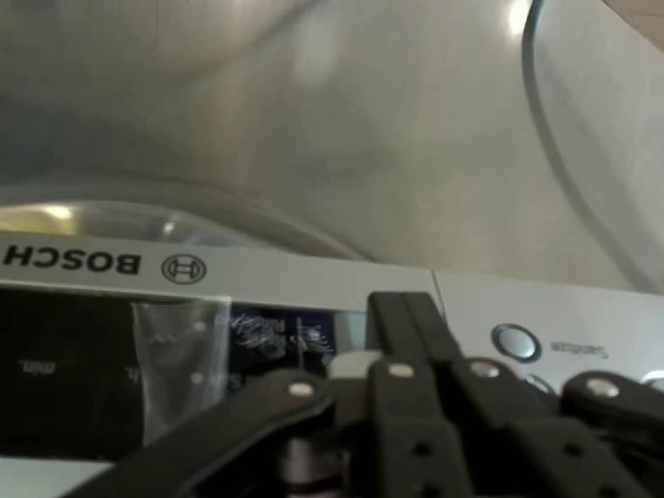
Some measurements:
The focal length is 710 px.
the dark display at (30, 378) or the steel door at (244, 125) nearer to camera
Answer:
The dark display.
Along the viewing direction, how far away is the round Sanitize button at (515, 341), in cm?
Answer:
19.1 centimetres.
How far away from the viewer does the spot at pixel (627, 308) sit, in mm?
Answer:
213 millimetres.
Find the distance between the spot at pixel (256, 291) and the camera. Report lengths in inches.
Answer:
7.2 inches.
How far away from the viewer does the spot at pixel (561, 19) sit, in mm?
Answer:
479 millimetres.
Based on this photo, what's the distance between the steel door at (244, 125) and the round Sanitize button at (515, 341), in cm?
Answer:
15.5 centimetres.
